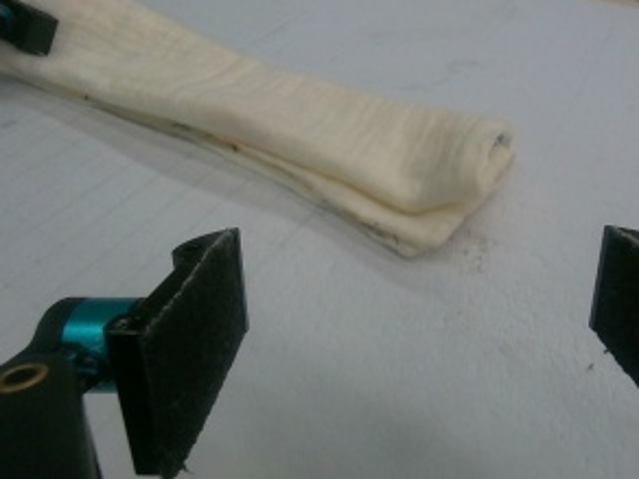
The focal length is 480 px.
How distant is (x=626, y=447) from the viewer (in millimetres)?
132

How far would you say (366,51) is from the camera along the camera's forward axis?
31.2cm

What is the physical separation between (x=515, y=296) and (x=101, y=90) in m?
0.230

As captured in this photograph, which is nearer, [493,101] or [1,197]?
[1,197]

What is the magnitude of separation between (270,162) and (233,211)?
28 mm

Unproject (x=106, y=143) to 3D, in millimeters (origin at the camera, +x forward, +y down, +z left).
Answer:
(259, -50, 110)

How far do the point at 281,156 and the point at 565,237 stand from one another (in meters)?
0.127

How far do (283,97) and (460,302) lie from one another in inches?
5.50

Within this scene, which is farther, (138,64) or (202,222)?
(138,64)

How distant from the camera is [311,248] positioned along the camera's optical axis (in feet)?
0.646

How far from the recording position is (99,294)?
190 mm

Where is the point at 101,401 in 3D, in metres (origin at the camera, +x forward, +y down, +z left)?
(0.154, 0.050, 0.067)

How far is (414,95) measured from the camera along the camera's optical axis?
0.889 feet

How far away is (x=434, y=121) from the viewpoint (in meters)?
0.209

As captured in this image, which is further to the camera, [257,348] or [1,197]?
[1,197]

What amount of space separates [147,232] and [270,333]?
77mm

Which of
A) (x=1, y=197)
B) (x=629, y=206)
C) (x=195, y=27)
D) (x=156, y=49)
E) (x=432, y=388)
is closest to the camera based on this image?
(x=432, y=388)

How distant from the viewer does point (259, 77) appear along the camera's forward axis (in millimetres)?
264

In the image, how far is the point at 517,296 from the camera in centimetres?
17.2

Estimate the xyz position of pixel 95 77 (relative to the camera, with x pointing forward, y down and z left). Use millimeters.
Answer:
(264, -86, 118)

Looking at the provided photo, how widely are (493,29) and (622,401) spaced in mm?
272

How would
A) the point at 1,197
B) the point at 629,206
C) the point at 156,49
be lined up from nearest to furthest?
the point at 629,206
the point at 1,197
the point at 156,49

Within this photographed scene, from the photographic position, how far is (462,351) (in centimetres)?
15.9
